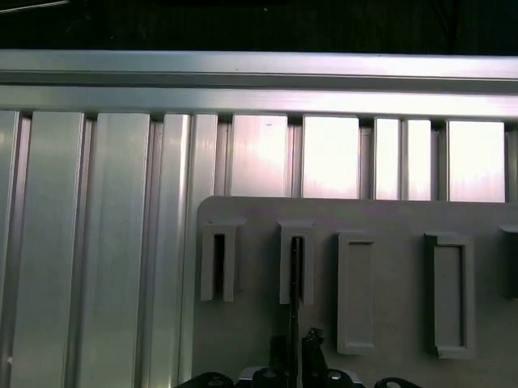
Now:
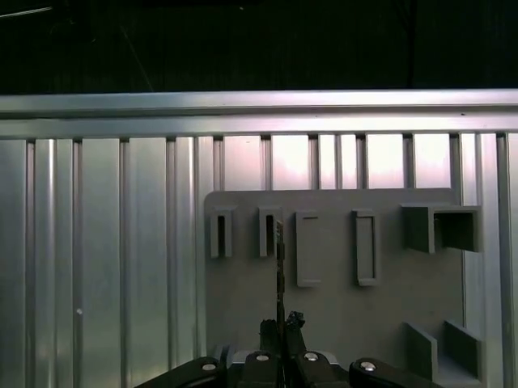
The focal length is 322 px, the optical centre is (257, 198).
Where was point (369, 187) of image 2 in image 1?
[451, 199]
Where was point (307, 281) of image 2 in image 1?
[352, 345]
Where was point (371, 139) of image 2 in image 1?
[455, 129]
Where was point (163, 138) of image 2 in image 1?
[147, 115]
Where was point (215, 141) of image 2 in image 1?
[221, 123]
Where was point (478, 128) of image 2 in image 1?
out of view
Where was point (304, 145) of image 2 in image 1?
[353, 133]
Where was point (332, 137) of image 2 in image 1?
[395, 123]
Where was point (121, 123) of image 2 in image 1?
[90, 91]
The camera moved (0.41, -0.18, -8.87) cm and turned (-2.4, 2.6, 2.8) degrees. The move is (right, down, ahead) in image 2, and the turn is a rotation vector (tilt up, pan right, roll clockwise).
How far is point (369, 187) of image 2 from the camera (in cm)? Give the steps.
In image 1: (451, 199)
Lens distortion: small
Corrected for the turn = (451, 199) rotated by (2.4, -2.6, -2.8) degrees = (431, 177)
Parallax in x = 431 − 369 = 62 px
Pixels from centre = 431 − 257 = 174 px
Depth = (focal length × move right − pixels from centre × move ahead) ÷ parallax = (322 × 0.41 − 174 × (-8.87)) ÷ 62 = (132.02 − (-1543.38)) ÷ 62 = 1675.4 ÷ 62 = 27.0 cm
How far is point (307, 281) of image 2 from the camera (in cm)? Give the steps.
In image 1: (352, 345)
Lens distortion: small
Corrected for the turn = (352, 345) rotated by (2.4, -2.6, -2.8) degrees = (341, 323)
Parallax in y = 323 − 281 = 42 px
Pixels from centre = 323 − 198 = 125 px
Depth = (focal length × move down − pixels from centre × move ahead) ÷ parallax = (322 × (-0.18) − 125 × (-8.87)) ÷ 42 = (-57.96 − (-1108.75)) ÷ 42 = 1050.79 ÷ 42 = 25.0 cm
